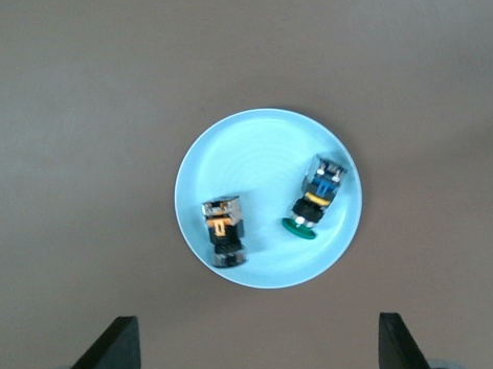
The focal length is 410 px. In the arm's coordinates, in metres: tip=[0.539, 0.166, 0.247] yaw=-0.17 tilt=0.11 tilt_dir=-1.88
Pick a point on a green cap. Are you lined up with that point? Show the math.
Green cap: pixel (316, 198)
Spot straight below the gripper: (280, 181)
Error right in the picture ≈ 0.035 m
Error up in the picture ≈ -0.008 m
Picture right, in the arm's axes = (cos(yaw), sin(yaw)) = (cos(-0.17), sin(-0.17)) = (0.986, -0.169)
Picture up, in the arm's axes = (-sin(yaw), cos(yaw)) = (0.169, 0.986)
Move = error right × picture right + error up × picture up = 0.035 × (0.986, -0.169) + (-0.008) × (0.169, 0.986) = (0.033, -0.014) m
Goal = tip + move = (0.539, 0.166) + (0.033, -0.014) = (0.572, 0.152) m
Length of the move = √(0.033² + (-0.014)²) = 0.036 m
Lined up (within 0.02 m)? 0.036 ≥ 0.02, so no
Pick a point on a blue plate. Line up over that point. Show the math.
Blue plate: pixel (263, 160)
Spot straight below the gripper: (280, 181)
Error right in the picture ≈ -0.017 m
Error up in the picture ≈ 0.022 m
Picture right, in the arm's axes = (cos(yaw), sin(yaw)) = (cos(-0.17), sin(-0.17)) = (0.986, -0.169)
Picture up, in the arm's axes = (-sin(yaw), cos(yaw)) = (0.169, 0.986)
Move = error right × picture right + error up × picture up = -0.017 × (0.986, -0.169) + 0.022 × (0.169, 0.986) = (-0.013, 0.025) m
Goal = tip + move = (0.539, 0.166) + (-0.013, 0.025) = (0.526, 0.191) m
Length of the move = √((-0.013)² + 0.025²) = 0.028 m
Lined up before moving (within 0.02 m)? 0.028 ≥ 0.02, so no
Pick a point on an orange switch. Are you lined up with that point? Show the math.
Orange switch: pixel (222, 231)
Spot straight below the gripper: (280, 181)
Error right in the picture ≈ -0.055 m
Error up in the picture ≈ -0.039 m
Picture right, in the arm's axes = (cos(yaw), sin(yaw)) = (cos(-0.17), sin(-0.17)) = (0.986, -0.169)
Picture up, in the arm's axes = (-sin(yaw), cos(yaw)) = (0.169, 0.986)
Move = error right × picture right + error up × picture up = -0.055 × (0.986, -0.169) + (-0.039) × (0.169, 0.986) = (-0.061, -0.029) m
Goal = tip + move = (0.539, 0.166) + (-0.061, -0.029) = (0.478, 0.137) m
Length of the move = √((-0.061)² + (-0.029)²) = 0.068 m
Lined up (within 0.02 m)? 0.068 ≥ 0.02, so no
